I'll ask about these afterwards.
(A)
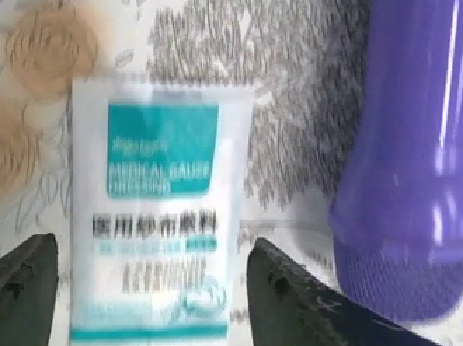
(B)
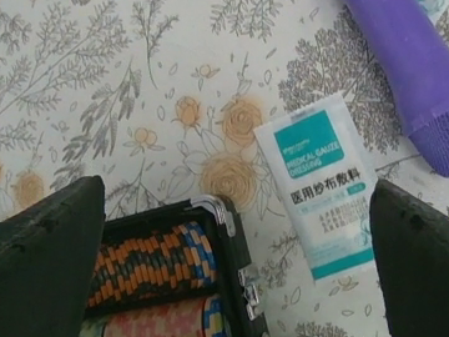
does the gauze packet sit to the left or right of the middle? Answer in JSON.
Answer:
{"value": "right"}
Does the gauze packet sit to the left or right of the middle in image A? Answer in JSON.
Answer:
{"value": "left"}
